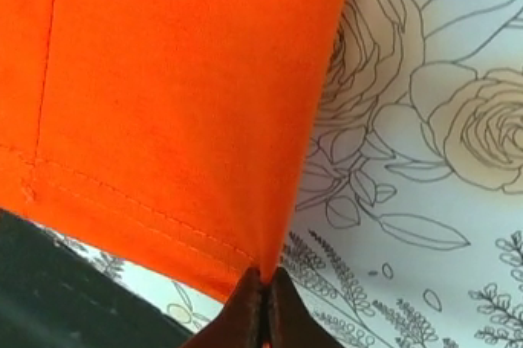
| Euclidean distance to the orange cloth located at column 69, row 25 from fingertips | 76mm |
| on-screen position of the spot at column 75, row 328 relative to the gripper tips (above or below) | below |
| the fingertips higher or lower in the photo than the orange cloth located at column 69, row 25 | lower |
